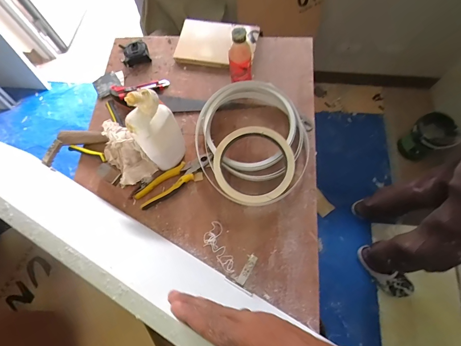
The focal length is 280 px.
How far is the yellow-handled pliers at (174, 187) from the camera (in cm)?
68.3
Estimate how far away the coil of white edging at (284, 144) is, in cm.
69.3
